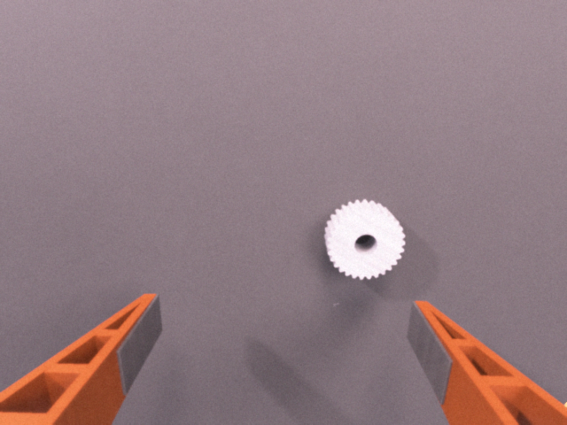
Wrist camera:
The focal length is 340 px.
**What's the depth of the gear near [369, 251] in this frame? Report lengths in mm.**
146 millimetres.

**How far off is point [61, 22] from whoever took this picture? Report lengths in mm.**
130 millimetres.

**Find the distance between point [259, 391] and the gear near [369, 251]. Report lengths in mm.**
102 millimetres.

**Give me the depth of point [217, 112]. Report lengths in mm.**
139 millimetres.

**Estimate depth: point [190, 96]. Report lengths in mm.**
137 millimetres.

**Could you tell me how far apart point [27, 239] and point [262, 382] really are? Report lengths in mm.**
136 millimetres.

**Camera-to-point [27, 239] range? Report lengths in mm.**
159 millimetres.

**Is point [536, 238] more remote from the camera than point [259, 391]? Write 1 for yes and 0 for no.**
0

